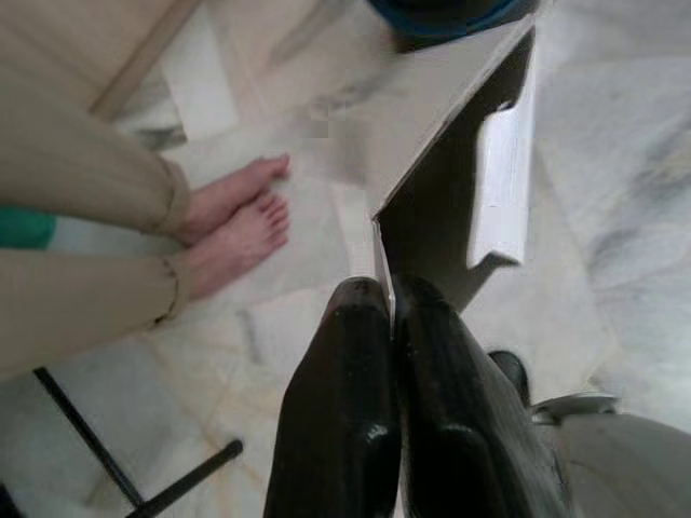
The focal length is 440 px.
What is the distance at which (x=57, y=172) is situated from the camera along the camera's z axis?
47.3 centimetres

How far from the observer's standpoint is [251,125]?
30.91 inches

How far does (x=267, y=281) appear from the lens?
2.404 ft

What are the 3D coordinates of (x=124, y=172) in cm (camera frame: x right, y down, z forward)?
(-28.3, -11.0, 55.5)

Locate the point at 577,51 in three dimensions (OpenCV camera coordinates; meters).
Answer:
(0.349, -0.317, 0.665)

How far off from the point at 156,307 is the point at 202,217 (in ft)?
0.571

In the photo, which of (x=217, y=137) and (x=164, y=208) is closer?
(x=164, y=208)

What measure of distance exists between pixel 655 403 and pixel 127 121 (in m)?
0.986

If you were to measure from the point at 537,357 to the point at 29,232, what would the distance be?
2.974ft

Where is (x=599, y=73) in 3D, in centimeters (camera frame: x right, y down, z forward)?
(37.7, -27.7, 65.4)

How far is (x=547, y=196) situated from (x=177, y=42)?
73.1 centimetres

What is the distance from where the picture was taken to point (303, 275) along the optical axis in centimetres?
71.9

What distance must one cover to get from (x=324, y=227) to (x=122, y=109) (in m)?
0.480

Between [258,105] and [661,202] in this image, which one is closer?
[661,202]

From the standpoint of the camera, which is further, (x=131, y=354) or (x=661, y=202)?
(x=131, y=354)

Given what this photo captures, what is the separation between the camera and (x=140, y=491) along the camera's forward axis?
2.520ft

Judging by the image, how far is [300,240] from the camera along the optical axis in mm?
728

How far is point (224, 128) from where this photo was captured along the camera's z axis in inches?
31.42

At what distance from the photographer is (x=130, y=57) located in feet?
2.588

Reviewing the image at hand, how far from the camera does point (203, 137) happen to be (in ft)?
2.642

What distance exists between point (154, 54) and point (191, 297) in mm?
471
